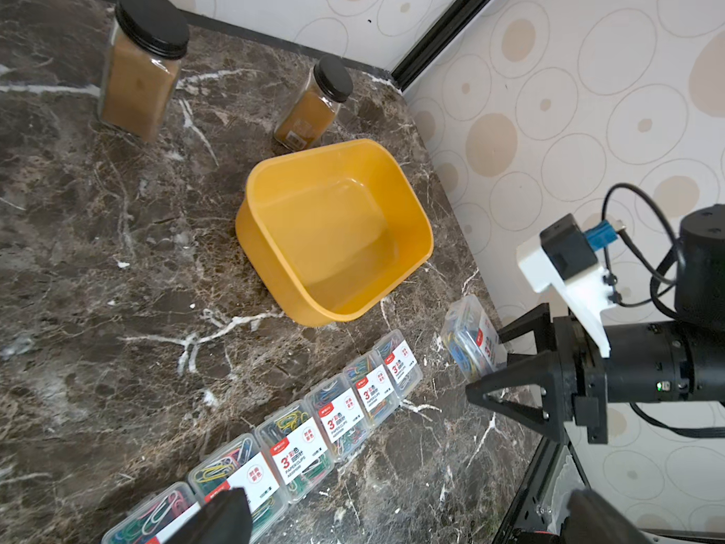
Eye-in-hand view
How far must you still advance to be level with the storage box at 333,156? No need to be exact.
15 inches

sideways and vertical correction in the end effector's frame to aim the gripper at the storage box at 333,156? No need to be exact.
3 inches left, 2 inches up

